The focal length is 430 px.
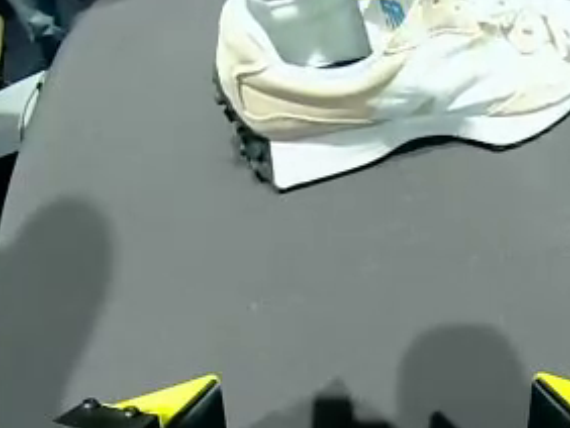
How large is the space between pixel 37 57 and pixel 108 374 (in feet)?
4.779

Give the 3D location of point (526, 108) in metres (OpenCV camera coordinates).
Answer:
(0.153, -0.072, 0.241)

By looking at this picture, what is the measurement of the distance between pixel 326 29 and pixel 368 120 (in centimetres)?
6.7

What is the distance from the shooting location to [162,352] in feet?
0.849

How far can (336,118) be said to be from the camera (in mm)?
252

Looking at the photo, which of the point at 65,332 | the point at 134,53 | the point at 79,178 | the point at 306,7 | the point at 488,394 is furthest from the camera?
the point at 134,53

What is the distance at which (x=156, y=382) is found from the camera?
0.251 metres

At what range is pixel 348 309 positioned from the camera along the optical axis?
0.245 metres

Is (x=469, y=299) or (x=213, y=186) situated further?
(x=213, y=186)

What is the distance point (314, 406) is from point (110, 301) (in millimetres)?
158

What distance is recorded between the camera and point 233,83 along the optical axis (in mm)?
238

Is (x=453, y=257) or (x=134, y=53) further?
(x=134, y=53)

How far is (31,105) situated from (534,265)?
0.910m

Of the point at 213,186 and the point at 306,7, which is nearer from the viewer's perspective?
the point at 306,7

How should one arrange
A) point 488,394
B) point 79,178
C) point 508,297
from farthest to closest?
point 79,178
point 508,297
point 488,394

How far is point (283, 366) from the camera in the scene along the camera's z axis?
0.784 ft

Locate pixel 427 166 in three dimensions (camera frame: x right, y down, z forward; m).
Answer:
(0.094, -0.033, 0.275)

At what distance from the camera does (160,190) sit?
12.33 inches

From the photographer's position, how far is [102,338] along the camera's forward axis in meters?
0.272

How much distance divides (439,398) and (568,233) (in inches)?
5.37

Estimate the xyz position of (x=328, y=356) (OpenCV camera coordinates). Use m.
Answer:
(0.023, 0.081, 0.236)

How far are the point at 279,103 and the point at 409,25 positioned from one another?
0.279ft

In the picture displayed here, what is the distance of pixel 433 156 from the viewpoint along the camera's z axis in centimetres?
27.7
